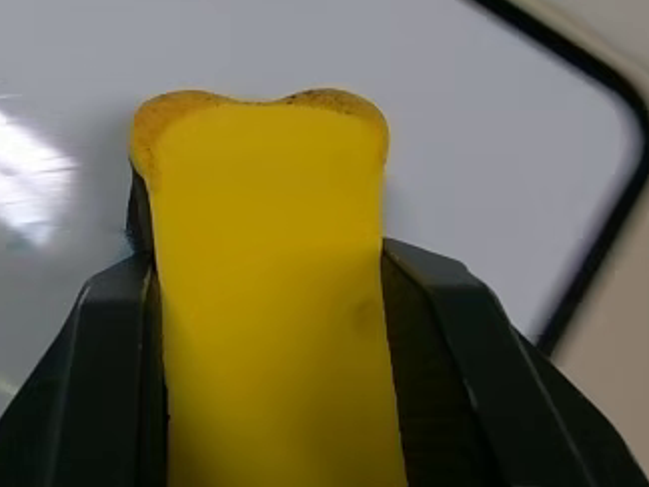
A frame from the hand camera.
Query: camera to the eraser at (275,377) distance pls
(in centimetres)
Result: 9.0 cm
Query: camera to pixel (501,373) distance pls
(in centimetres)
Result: 7.4 cm
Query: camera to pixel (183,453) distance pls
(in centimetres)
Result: 8.5 cm
